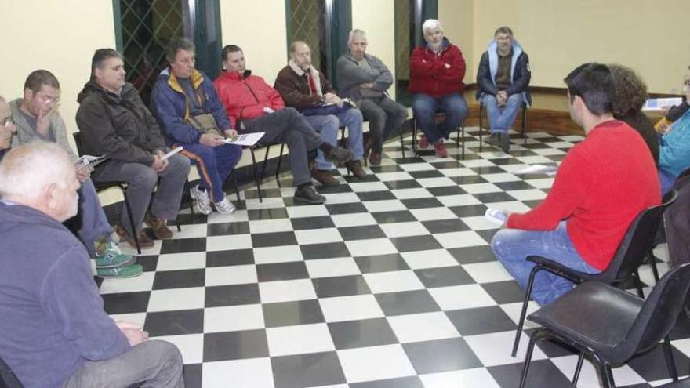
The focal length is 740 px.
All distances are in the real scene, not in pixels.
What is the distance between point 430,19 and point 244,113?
3.19 m

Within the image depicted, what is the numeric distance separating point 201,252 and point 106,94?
1058mm

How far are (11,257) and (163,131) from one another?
10.5 feet

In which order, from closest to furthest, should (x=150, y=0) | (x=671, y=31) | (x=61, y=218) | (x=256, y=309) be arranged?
(x=61, y=218) → (x=256, y=309) → (x=150, y=0) → (x=671, y=31)

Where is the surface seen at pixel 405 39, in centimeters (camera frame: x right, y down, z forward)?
(66, -167, 805)

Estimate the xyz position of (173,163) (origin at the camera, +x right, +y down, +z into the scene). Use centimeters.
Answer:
(-106, -19, 461)

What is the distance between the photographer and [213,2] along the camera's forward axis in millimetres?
5457

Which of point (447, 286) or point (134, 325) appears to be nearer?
point (134, 325)

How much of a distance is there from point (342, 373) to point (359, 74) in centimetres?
402

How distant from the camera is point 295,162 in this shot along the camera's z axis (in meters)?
5.45

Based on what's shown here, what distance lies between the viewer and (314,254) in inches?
168

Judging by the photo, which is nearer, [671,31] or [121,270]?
[121,270]

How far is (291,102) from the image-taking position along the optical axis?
19.2ft

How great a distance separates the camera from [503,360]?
297 cm

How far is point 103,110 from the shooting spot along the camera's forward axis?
4.24 metres

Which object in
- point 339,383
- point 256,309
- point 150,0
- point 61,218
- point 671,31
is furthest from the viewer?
point 671,31

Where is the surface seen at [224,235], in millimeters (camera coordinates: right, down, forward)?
(-754, 260, 4660)

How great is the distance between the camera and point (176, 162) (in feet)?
15.2

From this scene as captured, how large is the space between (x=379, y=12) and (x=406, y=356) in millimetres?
5015

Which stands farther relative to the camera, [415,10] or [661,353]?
[415,10]

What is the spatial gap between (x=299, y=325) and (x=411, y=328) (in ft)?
1.64

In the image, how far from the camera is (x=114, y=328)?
6.50 feet

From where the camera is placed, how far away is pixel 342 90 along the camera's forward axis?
6.61 meters
